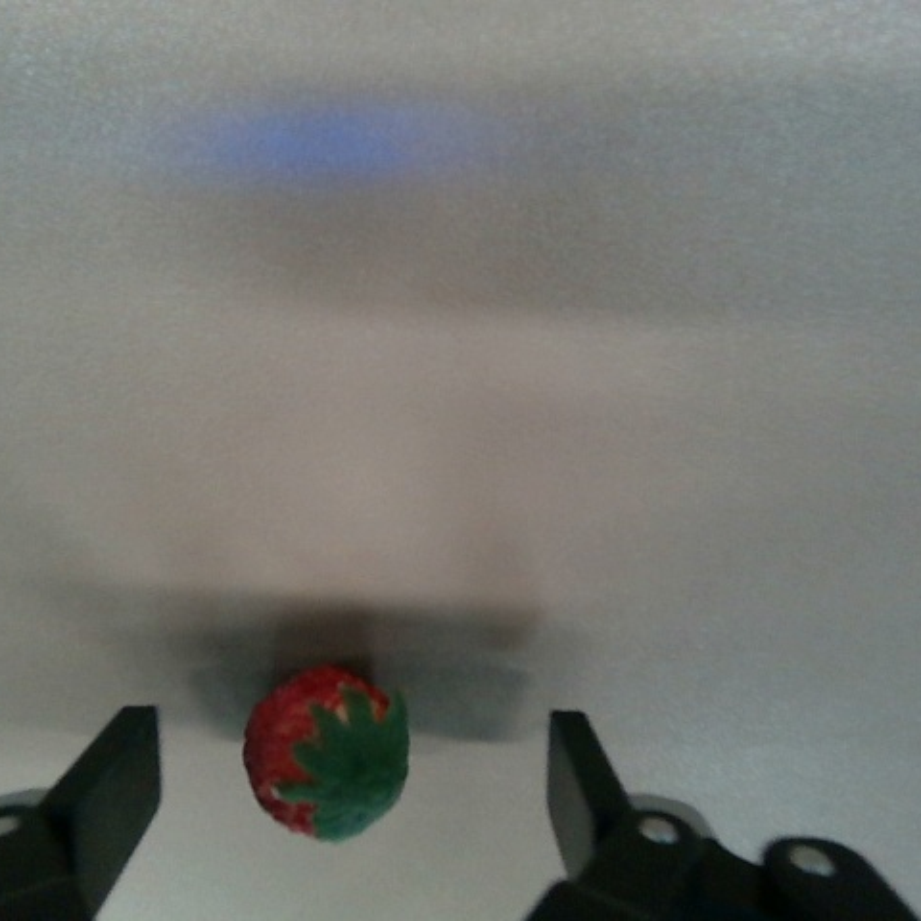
The estimated width of the strawberry located at column 325, row 739 is 32 mm.
Looking through the camera, the strawberry located at column 325, row 739 is about 137 mm away.
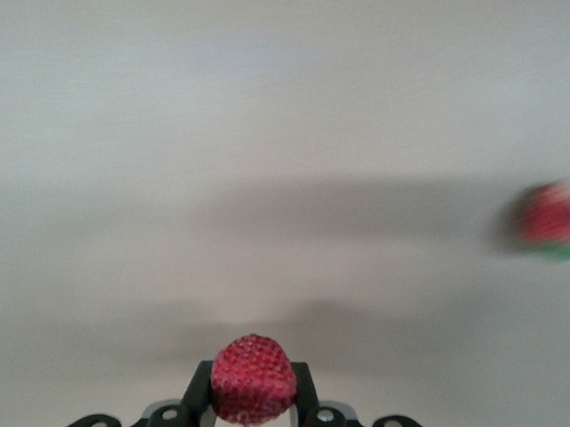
The estimated width of the red strawberry located at column 252, row 375 is 29 mm.
Looking through the camera, the red strawberry located at column 252, row 375 is about 131 mm away.
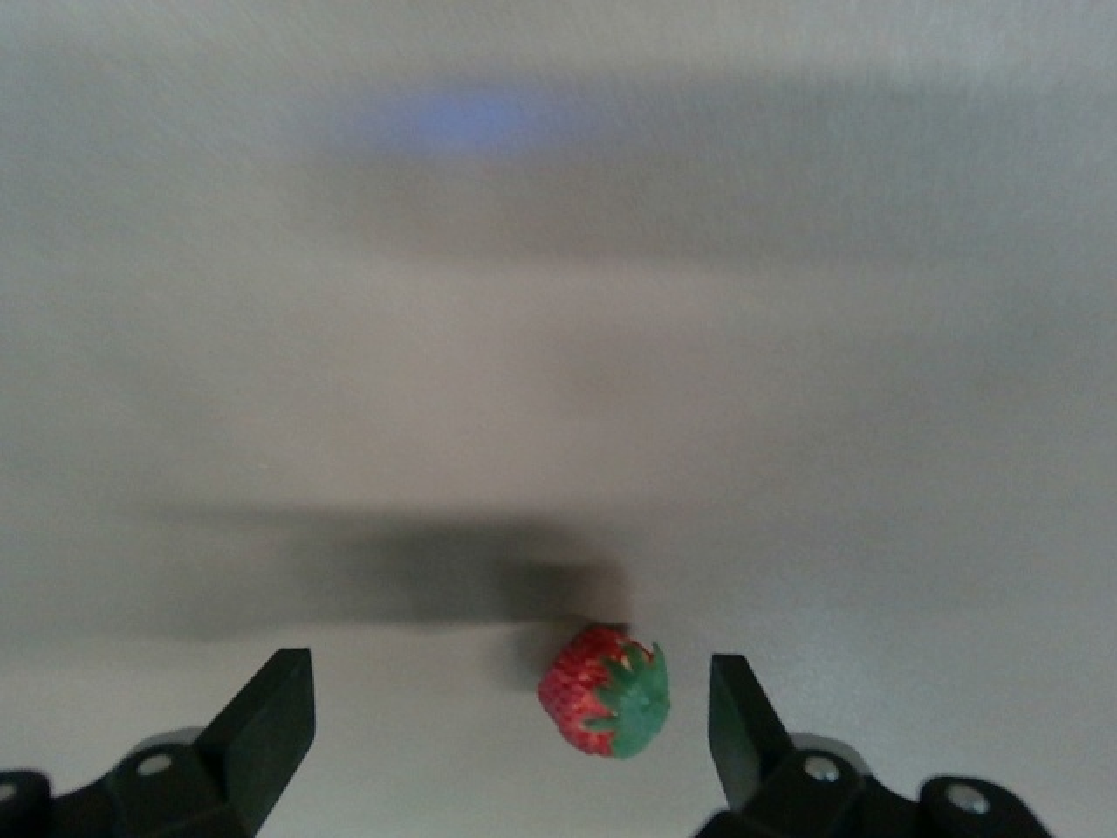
Looking through the camera, the strawberry located at column 603, row 690 is about 167 mm away.
